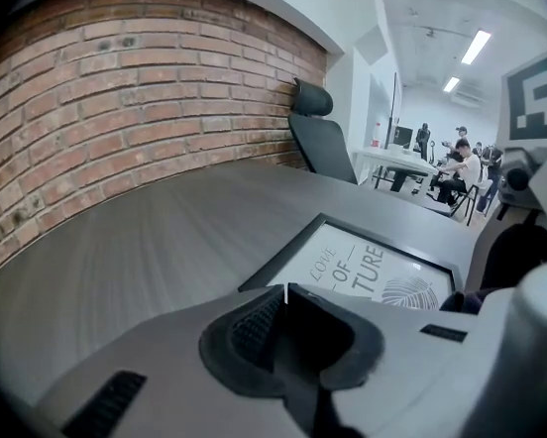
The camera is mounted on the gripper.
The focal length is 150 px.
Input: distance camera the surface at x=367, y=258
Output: 14.6 centimeters
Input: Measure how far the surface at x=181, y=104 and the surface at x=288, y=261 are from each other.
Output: 54.5 centimeters
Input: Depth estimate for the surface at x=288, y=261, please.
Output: 15.0 centimeters
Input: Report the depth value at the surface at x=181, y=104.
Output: 35.9 centimeters
